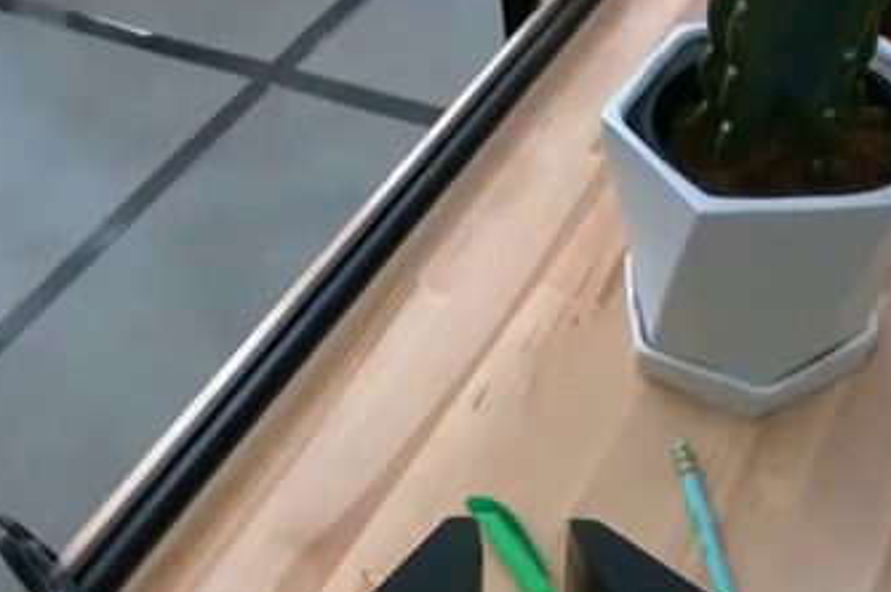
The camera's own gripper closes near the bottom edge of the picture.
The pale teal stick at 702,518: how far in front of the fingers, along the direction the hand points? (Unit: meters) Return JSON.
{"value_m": 0.266}
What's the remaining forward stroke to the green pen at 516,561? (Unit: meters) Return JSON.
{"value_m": 0.260}
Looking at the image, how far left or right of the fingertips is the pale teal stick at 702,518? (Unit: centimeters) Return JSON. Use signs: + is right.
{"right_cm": 10.4}
